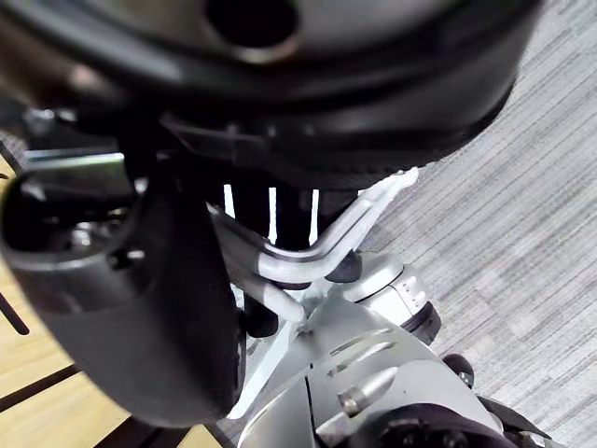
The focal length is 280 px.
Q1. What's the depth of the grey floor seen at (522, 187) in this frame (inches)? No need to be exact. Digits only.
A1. 24

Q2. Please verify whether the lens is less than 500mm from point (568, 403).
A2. No

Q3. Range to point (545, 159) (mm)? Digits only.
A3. 592

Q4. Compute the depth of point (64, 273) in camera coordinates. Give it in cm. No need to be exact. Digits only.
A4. 4

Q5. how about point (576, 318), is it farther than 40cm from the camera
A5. Yes

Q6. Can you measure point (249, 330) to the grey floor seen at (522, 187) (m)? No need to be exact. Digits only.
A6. 0.71

